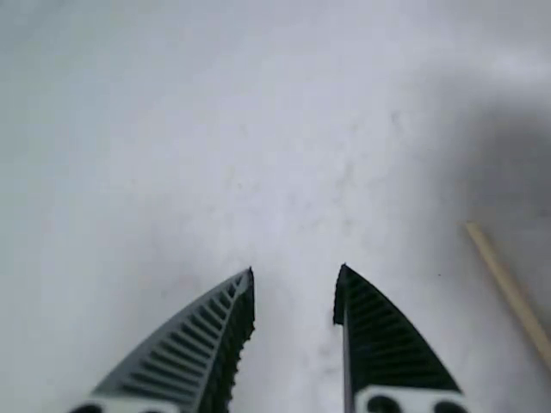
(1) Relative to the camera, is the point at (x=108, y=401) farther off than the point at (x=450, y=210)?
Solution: no
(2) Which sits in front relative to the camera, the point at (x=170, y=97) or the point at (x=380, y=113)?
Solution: point at (x=380, y=113)
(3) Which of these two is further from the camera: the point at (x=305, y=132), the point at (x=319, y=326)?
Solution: point at (x=305, y=132)
